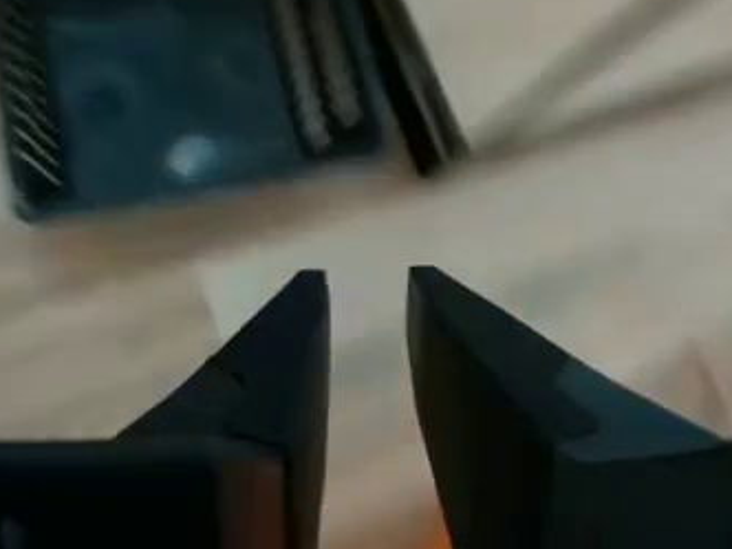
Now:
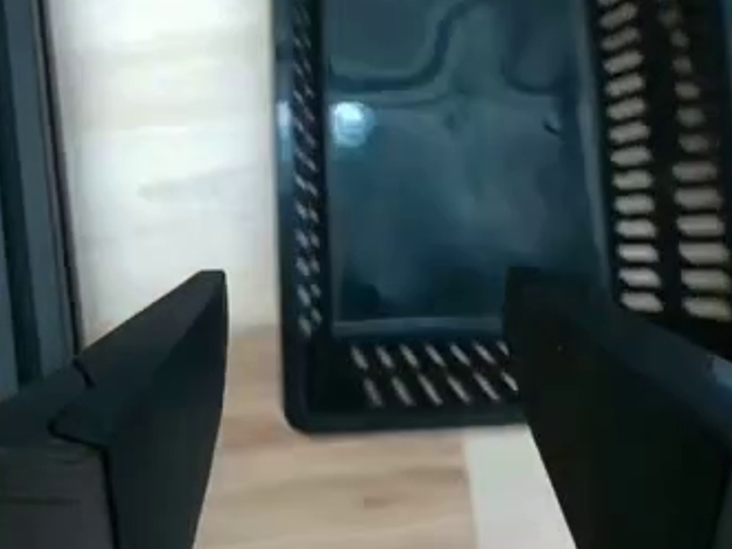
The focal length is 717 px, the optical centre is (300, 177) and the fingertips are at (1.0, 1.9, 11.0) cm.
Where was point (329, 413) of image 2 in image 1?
[51, 201]
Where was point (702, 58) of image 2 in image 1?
out of view
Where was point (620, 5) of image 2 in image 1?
out of view
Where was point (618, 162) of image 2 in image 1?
[285, 45]
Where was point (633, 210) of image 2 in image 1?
[300, 75]
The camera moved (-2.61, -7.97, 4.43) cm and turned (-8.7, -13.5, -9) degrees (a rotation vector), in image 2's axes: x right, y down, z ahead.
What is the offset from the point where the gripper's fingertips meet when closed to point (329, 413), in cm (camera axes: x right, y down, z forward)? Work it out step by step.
Same point in image 1: (51, 201)
Lens distortion: small
Without the rotation = (51, 201) rotated by (8.7, 13.5, 9) degrees = (235, 68)
Shift in y = 68 - 413 = -345 px
Pixels from centre = 68 - 177 = -109 px
Depth = (focal length × move down - pixels from centre × move ahead) / shift = (717 × (-7.97) - (-109) × 4.43) / (-345) = (-5714.49 - (-482.87)) / (-345) = -5231.62 / (-345) = 15.2 cm
Right of the camera = (x - centre x) × depth / focal length = (329 - 300) × 15.2 / 717 = 0.6 cm
Down from the camera = (y - centre y) × depth / focal length = (413 - 177) × 15.2 / 717 = 5.0 cm
Offset = (right, down, depth) - fingertips = (0.6, 5.0, 15.2) - (1.0, 1.9, 11.0) = (-0.4, 3.1, 4.2) cm
Between the fingers? no
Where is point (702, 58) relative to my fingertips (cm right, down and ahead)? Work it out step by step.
Same point in image 1: out of view, so can't triangulate
Depth ≈ 17.9 cm
Right of the camera = (x - centre x) × depth / focal length = (702 - 300) × 17.9 / 717 = 10.0 cm
Down from the camera = (y - centre y) × depth / focal length = (58 - 177) × 17.9 / 717 = -3.0 cm
Offset = (right, down, depth) - fingertips = (10.0, -3.0, 17.9) - (1.0, 1.9, 11.0) = (9.0, -4.9, 6.9) cm
Between the fingers? no
